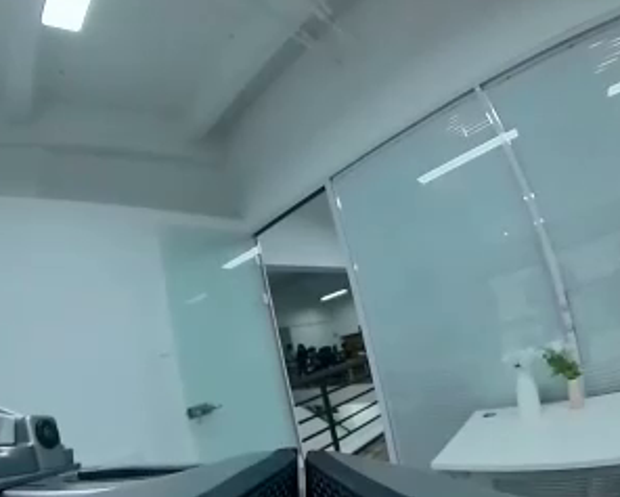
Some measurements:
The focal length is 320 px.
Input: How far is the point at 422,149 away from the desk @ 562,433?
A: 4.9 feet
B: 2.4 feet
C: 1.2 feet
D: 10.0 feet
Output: A
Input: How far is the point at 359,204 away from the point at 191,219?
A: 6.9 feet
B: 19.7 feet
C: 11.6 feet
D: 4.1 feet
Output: D
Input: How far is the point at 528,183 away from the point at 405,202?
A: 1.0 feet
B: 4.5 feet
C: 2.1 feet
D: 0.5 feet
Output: C
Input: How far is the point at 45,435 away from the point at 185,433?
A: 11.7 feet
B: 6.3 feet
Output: B
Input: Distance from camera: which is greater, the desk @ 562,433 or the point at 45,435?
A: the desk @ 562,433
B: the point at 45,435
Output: A
